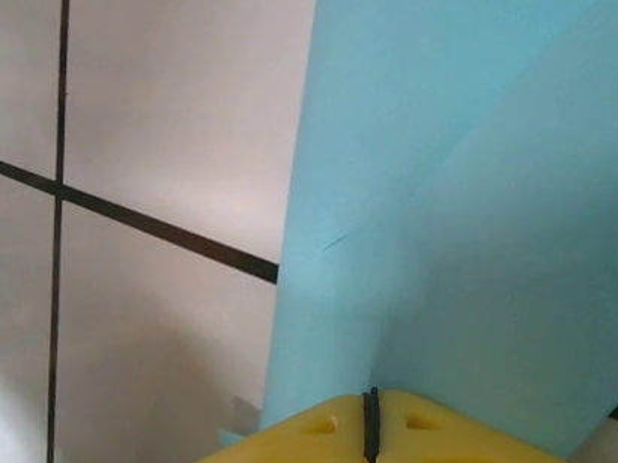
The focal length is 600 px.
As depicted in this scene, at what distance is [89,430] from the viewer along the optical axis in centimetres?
15.9

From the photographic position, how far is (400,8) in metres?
0.086

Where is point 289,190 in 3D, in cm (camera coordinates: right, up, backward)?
(-0.3, 0.7, -10.5)

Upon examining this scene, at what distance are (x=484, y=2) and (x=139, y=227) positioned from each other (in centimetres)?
9.0

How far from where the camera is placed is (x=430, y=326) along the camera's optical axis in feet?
0.277

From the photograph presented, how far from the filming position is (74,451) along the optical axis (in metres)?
0.165

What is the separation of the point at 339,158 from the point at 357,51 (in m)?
0.017

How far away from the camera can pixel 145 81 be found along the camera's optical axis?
0.128 meters

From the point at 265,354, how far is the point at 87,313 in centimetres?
6.1

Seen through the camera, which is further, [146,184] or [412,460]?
[146,184]

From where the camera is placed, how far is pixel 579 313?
0.232ft

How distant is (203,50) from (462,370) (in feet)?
0.251

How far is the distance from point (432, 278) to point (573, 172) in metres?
0.025

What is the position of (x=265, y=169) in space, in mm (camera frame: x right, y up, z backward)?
(-8, 11, -109)

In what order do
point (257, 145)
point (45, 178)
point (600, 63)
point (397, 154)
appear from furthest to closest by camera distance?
point (45, 178)
point (257, 145)
point (397, 154)
point (600, 63)

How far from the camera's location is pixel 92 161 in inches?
5.68

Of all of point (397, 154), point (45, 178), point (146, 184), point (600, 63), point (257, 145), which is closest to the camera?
point (600, 63)

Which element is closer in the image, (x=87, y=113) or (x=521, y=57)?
(x=521, y=57)

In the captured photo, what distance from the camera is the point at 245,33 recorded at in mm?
108

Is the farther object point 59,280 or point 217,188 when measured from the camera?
point 59,280

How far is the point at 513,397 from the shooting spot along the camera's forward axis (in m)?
0.078

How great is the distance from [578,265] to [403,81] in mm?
36

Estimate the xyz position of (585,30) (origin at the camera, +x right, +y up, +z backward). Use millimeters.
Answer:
(32, 24, -66)
